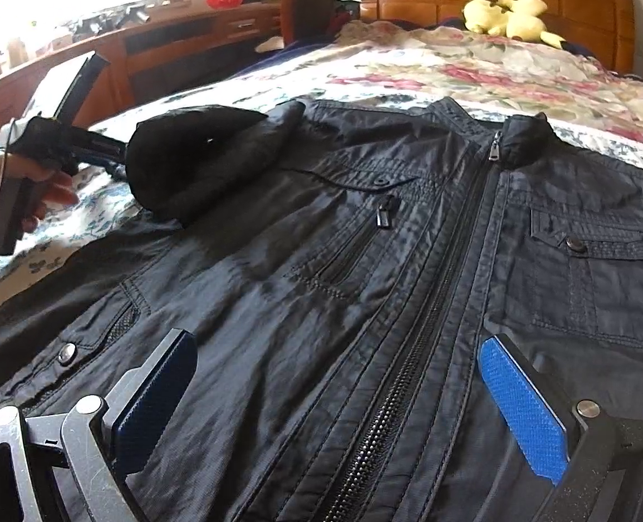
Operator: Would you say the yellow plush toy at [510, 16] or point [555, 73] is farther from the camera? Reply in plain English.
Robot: Looks like the yellow plush toy at [510, 16].
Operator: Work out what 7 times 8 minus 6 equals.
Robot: 50
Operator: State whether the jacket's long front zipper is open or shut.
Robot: Zipped shut
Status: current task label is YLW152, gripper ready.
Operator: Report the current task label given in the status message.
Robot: The current task label is YLW152.
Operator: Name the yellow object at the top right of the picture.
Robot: It is a yellow plush toy.
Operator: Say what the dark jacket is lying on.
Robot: The jacket is lying on a bed with a floral cover.
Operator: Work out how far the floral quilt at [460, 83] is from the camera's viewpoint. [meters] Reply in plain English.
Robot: Depth: 0.628 metres.
